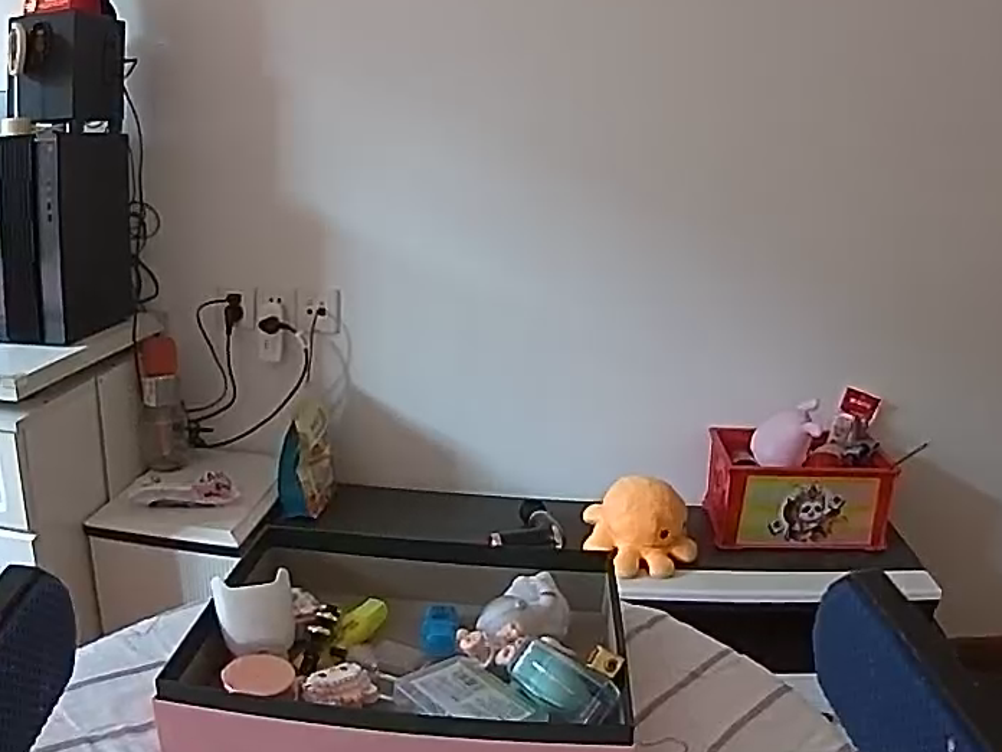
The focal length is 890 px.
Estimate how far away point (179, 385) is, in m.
1.762
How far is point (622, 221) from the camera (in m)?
1.615
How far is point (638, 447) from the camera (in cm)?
167.9
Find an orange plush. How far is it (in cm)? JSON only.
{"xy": [642, 519], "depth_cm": 140.5}
